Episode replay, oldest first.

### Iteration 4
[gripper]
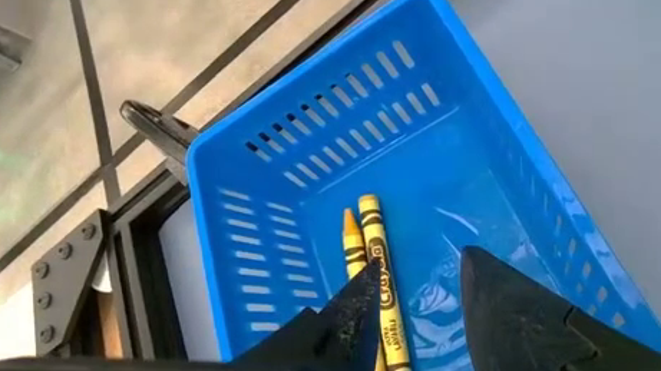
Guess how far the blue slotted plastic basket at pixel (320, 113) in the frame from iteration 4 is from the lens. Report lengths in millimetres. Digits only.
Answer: 186

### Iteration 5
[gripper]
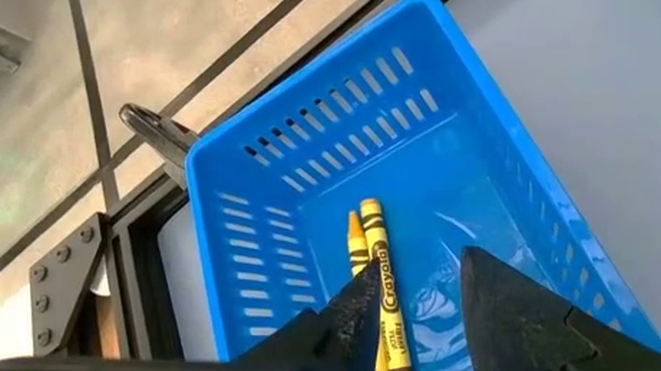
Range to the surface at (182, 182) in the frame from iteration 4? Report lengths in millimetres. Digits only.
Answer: 241
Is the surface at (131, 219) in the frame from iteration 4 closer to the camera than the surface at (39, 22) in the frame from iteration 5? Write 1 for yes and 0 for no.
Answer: 1
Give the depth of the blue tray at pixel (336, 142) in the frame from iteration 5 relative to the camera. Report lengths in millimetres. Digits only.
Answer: 198
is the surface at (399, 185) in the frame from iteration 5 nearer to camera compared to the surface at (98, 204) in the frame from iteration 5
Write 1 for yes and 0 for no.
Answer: 1
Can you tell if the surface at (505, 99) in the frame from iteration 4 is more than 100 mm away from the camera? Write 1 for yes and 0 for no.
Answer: 1
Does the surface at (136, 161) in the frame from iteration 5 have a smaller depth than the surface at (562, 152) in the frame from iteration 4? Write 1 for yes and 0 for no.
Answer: 0
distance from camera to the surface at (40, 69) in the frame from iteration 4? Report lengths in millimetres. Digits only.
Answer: 2329
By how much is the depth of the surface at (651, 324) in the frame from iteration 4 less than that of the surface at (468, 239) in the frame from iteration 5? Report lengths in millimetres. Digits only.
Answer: 84
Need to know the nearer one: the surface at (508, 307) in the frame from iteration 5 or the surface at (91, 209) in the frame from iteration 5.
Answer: surface at (508, 307) in the frame from iteration 5
